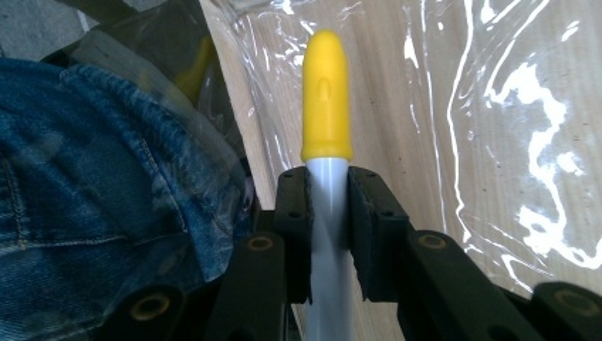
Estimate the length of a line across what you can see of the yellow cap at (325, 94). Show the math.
Real span ≈ 1.9 cm
Endpoints: (302, 96), (348, 94)
Span in the image = √((348 − 302)² + (96 − 94)²) = 46 px
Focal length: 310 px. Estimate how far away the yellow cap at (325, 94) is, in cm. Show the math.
Depth = focal length × real span / span in the image = 310 × 1.9 / 46 = 12.8 cm
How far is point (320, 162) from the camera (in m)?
0.114
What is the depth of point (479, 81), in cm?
16.8
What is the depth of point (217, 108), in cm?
25.5
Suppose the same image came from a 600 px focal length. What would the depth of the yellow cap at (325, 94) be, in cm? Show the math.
Depth = focal length × real span / span in the image = 600 × 1.9 / 46 = 24.8 cm
